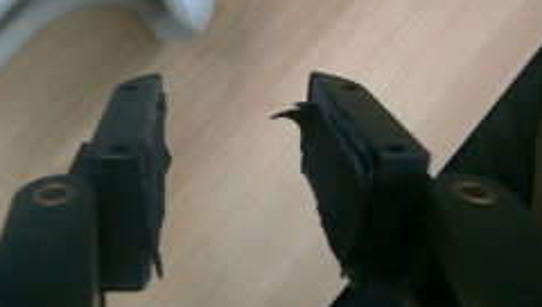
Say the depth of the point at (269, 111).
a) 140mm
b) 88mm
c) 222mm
c
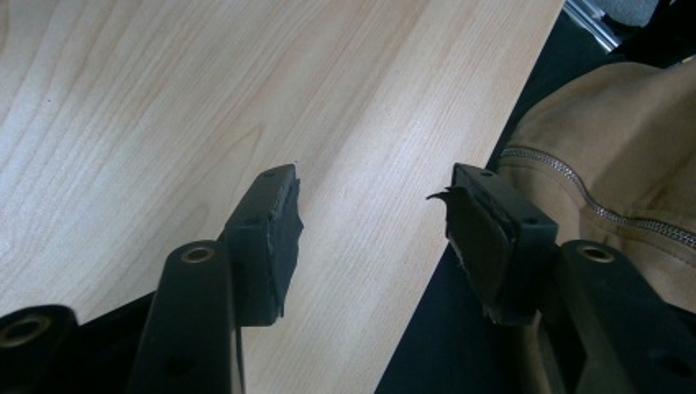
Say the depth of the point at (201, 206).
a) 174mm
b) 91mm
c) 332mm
a
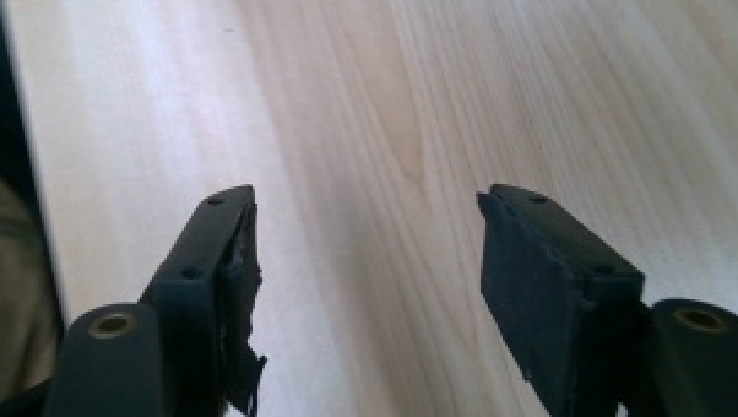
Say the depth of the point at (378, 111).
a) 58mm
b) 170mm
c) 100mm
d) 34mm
b
